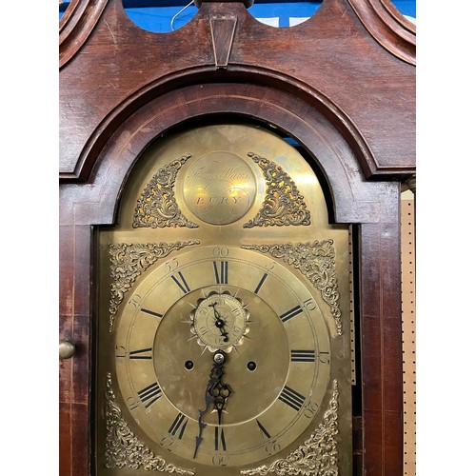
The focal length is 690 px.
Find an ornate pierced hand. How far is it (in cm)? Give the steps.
Pixel: (213, 395)
Endpoints: (194, 458), (224, 354)
Apparent size = √((224 - 194)² + (458 - 354)²) = 108 px
Physical size ≈ 12.8 cm
Distance from the camera = focal length · physical size / apparent size = 690 · 12.8 / 108 = 81.8 cm
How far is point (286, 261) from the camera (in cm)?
82.8
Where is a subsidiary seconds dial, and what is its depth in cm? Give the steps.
Pixel: (220, 321)
Endpoints: (220, 292), (220, 349)
Apparent size = 349 - 292 = 57 px
Physical size ≈ 6.8 cm
Distance from the camera = focal length · physical size / apparent size = 690 · 6.8 / 57 = 82.3 cm
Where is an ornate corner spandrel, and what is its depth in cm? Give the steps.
Pixel: (311, 268)
Endpoints: (286, 243), (342, 327)
Apparent size = √((342 - 286)² + (327 - 243)²) = 101 px
Physical size ≈ 12.1 cm
Distance from the camera = focal length · physical size / apparent size = 690 · 12.1 / 101 = 82.7 cm
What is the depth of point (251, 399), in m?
0.820
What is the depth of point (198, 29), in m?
0.794
